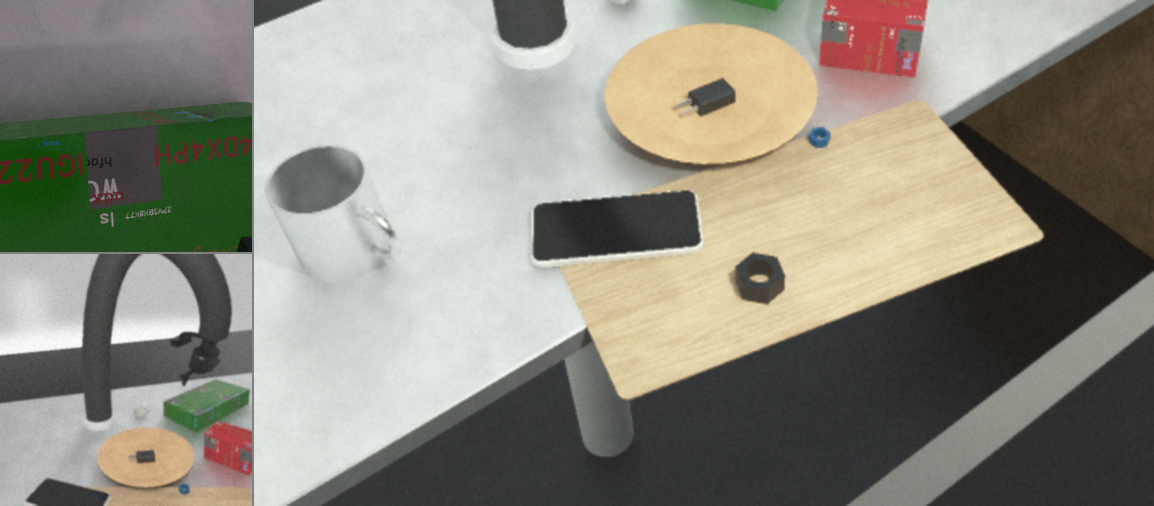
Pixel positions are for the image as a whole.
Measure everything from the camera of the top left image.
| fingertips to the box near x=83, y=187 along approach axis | 4.2cm |
